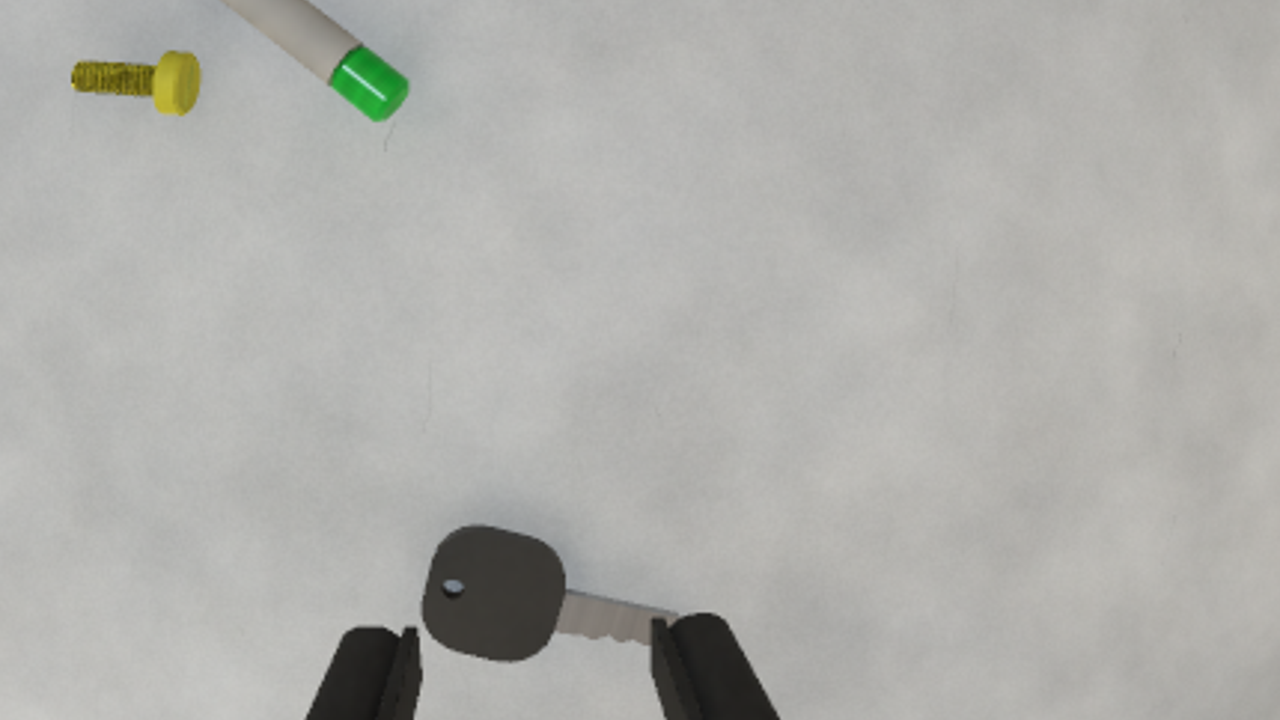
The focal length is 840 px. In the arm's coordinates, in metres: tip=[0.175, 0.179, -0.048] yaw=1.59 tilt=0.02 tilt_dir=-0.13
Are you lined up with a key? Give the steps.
Key: pixel (519, 599)
Going straight down, the gripper lands at: (533, 594)
Offset right in the image ~ -0.003 m
Offset up in the image ~ -0.001 m
Image right, in the arm's axes = (cos(yaw), sin(yaw)) = (cos(1.59), sin(1.59)) = (-0.019, 1.000)
Image up, in the arm's axes = (-sin(yaw), cos(yaw)) = (-1.000, -0.019)
Move = offset right * image right + offset up * image up = -0.003 * (-0.019, 1.000) + (-0.001) * (-1.000, -0.019) = (0.001, -0.003) m
Goal = tip + move = (0.175, 0.179) + (0.001, -0.003) = (0.176, 0.176) m
Distance to move = sqrt(0.001**2 + (-0.003)**2) = 0.003 m
Lined up (within 0.02 m)? 0.003 < 0.02, so yes
